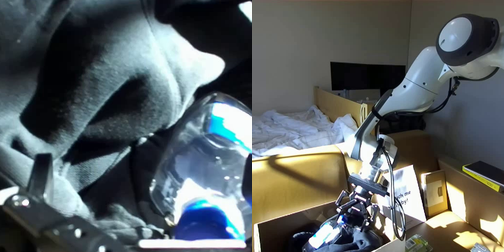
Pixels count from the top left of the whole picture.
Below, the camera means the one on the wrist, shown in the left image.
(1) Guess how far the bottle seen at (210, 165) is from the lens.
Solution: Approximately 21.6 centimeters
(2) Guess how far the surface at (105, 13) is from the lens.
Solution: Approximately 20.5 centimeters
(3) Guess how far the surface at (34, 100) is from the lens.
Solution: Approximately 20.6 centimeters
